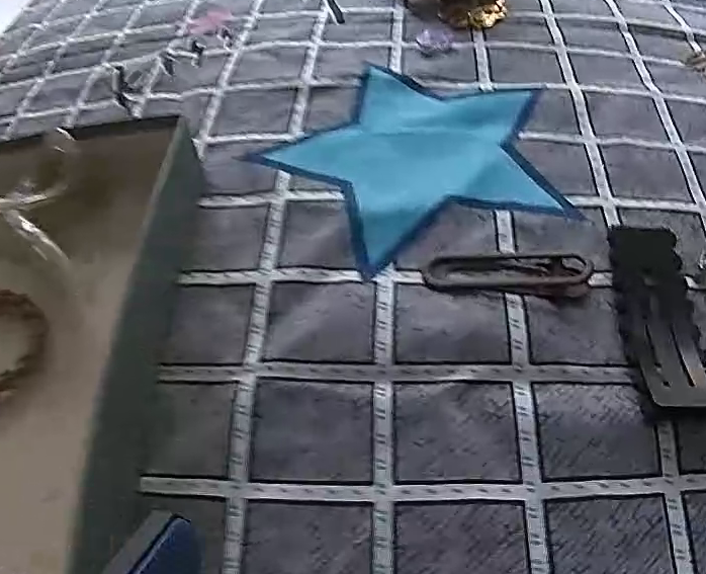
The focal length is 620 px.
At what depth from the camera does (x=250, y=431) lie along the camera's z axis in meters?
0.186

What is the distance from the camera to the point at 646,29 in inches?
12.45

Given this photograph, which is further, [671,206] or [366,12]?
[366,12]

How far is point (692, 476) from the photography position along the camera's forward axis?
0.530ft

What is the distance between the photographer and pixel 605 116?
26.5 cm

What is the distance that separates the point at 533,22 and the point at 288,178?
0.178m

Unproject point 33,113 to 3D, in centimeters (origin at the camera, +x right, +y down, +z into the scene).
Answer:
(-18.3, -9.9, 31.2)

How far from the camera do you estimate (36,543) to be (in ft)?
0.543

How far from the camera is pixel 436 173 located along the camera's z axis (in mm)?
247

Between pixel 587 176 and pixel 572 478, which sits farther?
pixel 587 176

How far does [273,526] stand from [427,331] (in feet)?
0.260

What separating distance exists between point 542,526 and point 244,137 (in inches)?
7.99

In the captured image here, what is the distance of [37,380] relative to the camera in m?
0.200

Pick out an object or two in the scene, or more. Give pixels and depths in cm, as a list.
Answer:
- brown hair clip (511,272): 21.4 cm
- table (450,556): 15.7 cm
- flat black clip (663,333): 19.0 cm

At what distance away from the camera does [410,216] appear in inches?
9.23

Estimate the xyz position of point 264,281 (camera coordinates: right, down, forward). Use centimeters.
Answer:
(-3.2, -0.2, 22.1)

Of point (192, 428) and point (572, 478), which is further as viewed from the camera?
point (192, 428)

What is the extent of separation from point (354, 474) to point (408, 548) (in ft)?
0.089
